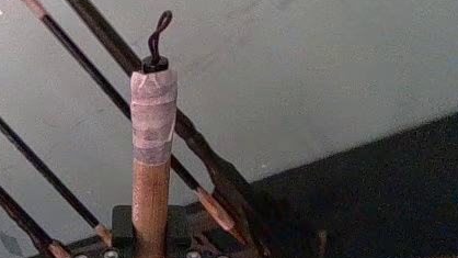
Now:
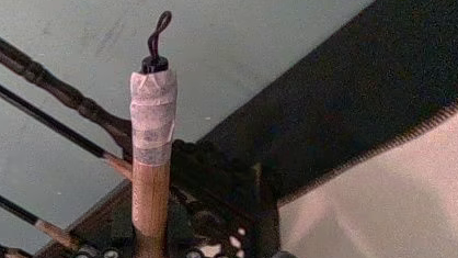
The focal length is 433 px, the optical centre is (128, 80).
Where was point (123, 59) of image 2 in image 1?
[203, 90]
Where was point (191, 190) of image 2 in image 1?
[269, 243]
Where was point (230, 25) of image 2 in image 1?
[320, 88]
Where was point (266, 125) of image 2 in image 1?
[331, 193]
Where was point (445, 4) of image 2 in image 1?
out of view
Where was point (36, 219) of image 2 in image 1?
[97, 223]
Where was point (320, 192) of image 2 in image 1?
out of view
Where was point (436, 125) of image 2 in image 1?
out of view
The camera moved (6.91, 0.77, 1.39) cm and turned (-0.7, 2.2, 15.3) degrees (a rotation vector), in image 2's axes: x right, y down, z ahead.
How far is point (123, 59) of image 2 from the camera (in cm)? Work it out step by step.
Same point in image 1: (203, 90)
Lens distortion: small
With the camera's turn undone = (203, 90) rotated by (0.7, -2.2, -15.3) degrees = (185, 67)
Shift in x = 185 - 123 = 62 px
Pixels from centre = 185 - 128 = 57 px
Depth = (focal length * move right - pixels from centre * move ahead) / shift = (433 * 6.91 - 57 * 1.39) / 62 = (2992.03 - 79.23) / 62 = 2912.8 / 62 = 47.0 cm
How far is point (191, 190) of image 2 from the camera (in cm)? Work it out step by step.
Same point in image 1: (269, 243)
Lens distortion: small
With the camera's turn undone = (269, 243) rotated by (0.7, -2.2, -15.3) degrees = (287, 195)
Shift in x = 287 - 191 = 96 px
Pixels from centre = 287 - 128 = 159 px
Depth = (focal length * move right - pixels from centre * move ahead) / shift = (433 * 6.91 - 159 * 1.39) / 96 = (2992.03 - 221.01) / 96 = 2771.02 / 96 = 28.9 cm
